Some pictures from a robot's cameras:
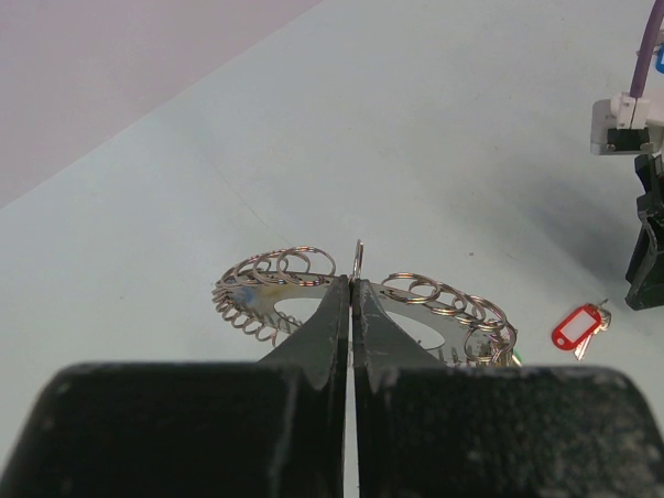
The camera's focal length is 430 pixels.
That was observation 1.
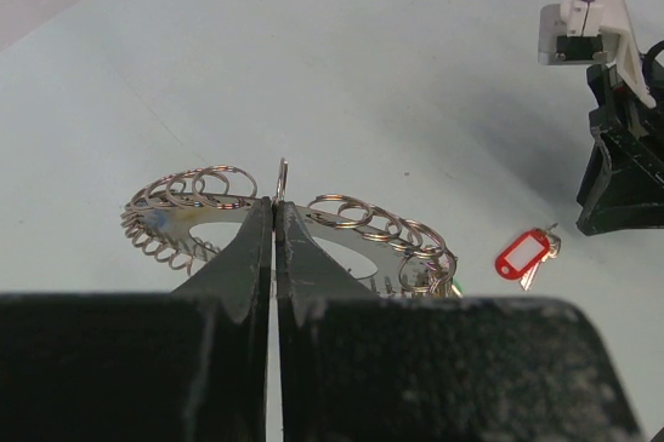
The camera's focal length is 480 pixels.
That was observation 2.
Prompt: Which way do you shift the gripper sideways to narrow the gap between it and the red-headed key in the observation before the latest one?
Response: right

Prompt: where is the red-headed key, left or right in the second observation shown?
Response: right

